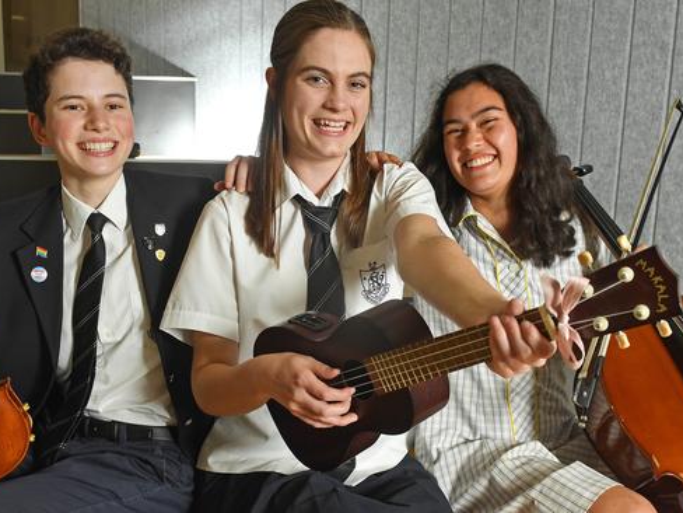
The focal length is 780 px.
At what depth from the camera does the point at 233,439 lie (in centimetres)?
134

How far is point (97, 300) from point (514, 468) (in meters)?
0.79

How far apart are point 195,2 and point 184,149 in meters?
0.79

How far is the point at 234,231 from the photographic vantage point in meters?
1.34

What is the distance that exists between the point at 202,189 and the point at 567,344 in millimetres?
934

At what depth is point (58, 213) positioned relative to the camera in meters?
1.46

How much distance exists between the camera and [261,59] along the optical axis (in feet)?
12.3

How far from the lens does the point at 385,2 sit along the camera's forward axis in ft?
9.82

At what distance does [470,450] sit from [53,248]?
2.81 feet

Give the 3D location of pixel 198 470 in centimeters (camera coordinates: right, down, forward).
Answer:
(-25, 38, 139)

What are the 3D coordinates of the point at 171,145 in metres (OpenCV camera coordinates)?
(-0.82, -0.54, 3.78)

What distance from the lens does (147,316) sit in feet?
4.69

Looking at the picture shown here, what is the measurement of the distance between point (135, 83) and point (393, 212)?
2590 millimetres

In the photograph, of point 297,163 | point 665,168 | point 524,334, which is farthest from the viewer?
point 665,168

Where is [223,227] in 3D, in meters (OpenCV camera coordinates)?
(-0.20, -0.05, 1.35)

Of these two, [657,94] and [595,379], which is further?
[657,94]

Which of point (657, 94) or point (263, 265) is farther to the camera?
point (657, 94)

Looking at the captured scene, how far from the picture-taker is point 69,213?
4.80 feet

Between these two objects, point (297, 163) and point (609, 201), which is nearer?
point (297, 163)

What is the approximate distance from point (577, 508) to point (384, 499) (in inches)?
12.0

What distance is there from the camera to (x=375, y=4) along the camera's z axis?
3.02 meters

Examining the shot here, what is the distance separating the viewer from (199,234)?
4.44 ft

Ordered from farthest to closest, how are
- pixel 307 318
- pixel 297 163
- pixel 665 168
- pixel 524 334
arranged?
1. pixel 665 168
2. pixel 297 163
3. pixel 307 318
4. pixel 524 334
